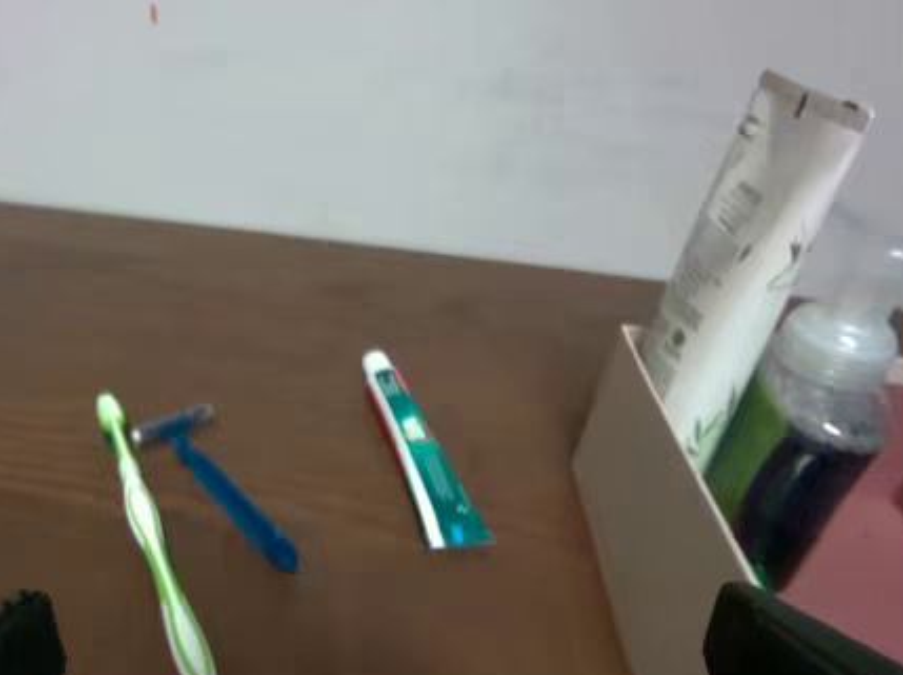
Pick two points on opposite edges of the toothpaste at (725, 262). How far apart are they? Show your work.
Actual size ≈ 4.7 cm
Edges: (687, 244), (790, 292)
Apparent size = √((790 - 687)² + (292 - 244)²) = 114 px
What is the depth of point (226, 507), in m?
0.33
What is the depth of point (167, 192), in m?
0.60
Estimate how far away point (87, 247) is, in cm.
55.4
